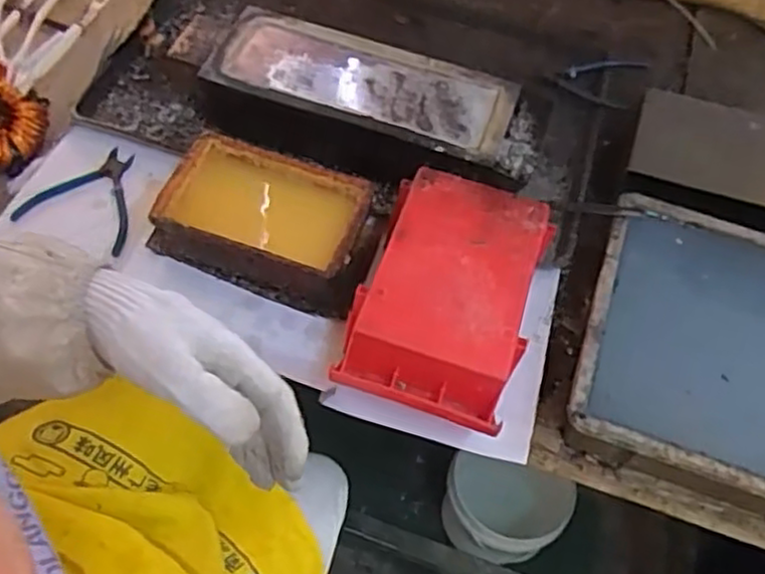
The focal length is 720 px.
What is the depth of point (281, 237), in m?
0.73
